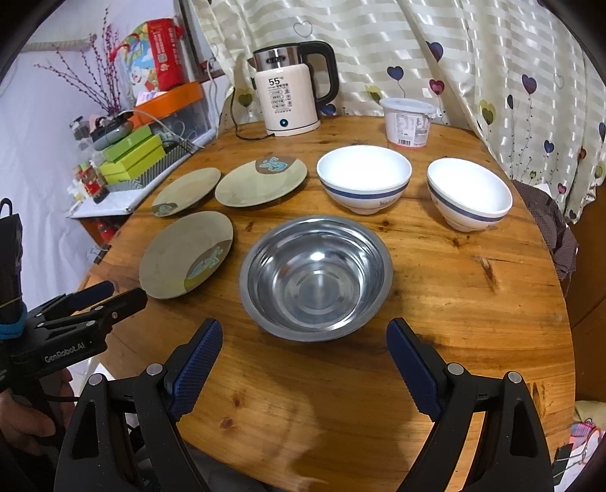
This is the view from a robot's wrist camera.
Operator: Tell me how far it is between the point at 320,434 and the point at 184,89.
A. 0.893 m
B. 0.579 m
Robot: A
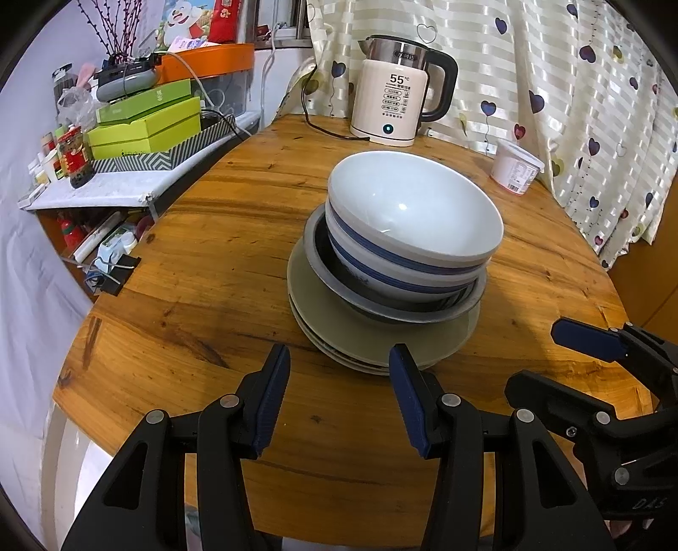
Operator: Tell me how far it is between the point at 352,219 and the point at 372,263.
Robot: 0.024 m
